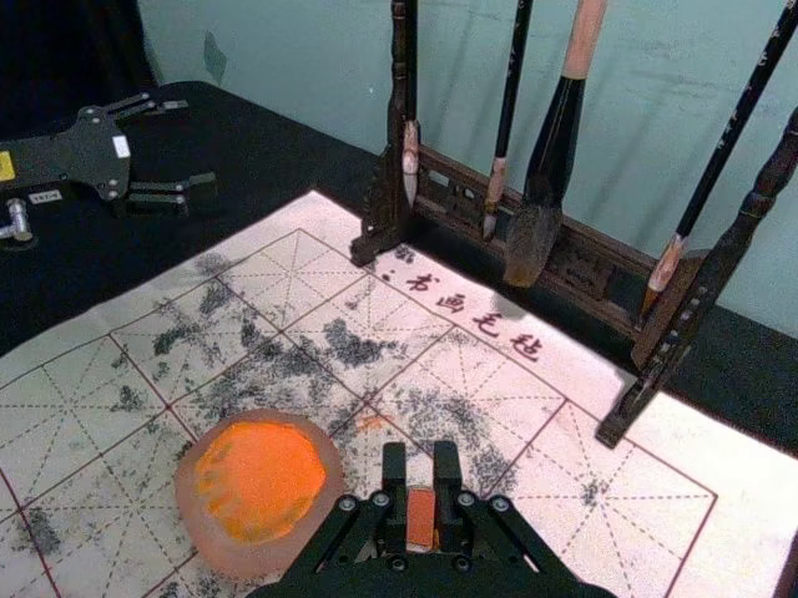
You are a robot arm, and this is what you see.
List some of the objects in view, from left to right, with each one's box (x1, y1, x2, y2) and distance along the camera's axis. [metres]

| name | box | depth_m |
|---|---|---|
| white calligraphy felt mat | [0, 193, 798, 598] | 0.341 |
| round dish with orange paint | [176, 410, 344, 578] | 0.285 |
| dark wooden brush rack | [352, 0, 732, 447] | 0.324 |
| calligraphy brush | [403, 0, 420, 207] | 0.374 |
| calligraphy brush | [504, 0, 607, 288] | 0.301 |
| calligraphy brush | [638, 0, 798, 325] | 0.263 |

